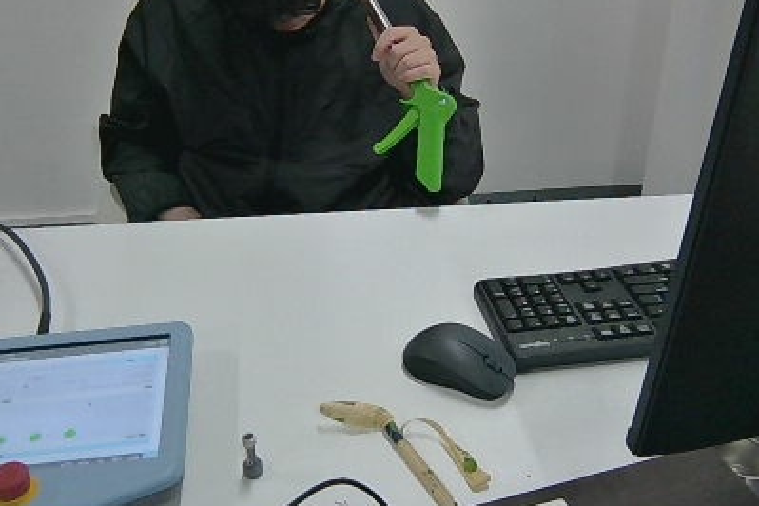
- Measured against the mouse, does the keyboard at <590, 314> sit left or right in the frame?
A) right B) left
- A
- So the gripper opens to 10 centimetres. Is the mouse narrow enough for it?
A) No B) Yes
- B
